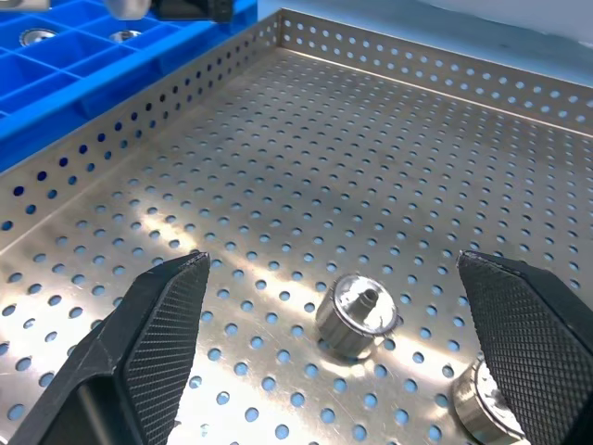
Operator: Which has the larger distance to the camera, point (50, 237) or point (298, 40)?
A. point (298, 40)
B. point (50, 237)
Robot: A
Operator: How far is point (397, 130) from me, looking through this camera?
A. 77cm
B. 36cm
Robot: B
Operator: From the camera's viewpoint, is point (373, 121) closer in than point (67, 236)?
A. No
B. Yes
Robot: A
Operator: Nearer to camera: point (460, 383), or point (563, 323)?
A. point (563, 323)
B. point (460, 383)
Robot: A
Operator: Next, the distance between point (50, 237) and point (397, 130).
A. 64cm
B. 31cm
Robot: B
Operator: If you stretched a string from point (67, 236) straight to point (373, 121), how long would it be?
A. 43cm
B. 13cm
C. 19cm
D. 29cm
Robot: D
